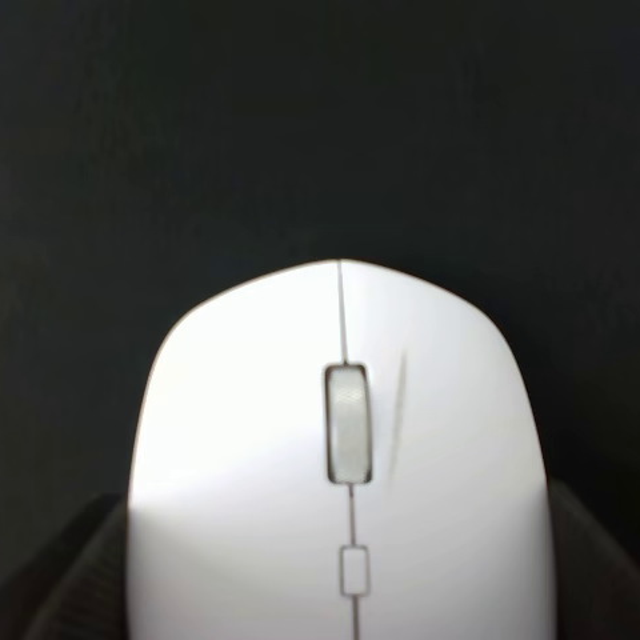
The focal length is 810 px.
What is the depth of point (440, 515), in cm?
10.2
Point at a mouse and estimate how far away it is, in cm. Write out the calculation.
Pixel: (339, 470)
Edge pixels: (135, 449), (540, 449)
Size in pixels = 540 - 135 = 405 px
True size ≈ 5.5 cm
Distance = focal length · true size / size in pixels = 810 · 5.5 / 405 = 11.0 cm
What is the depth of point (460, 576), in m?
0.100
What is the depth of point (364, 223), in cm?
13.6
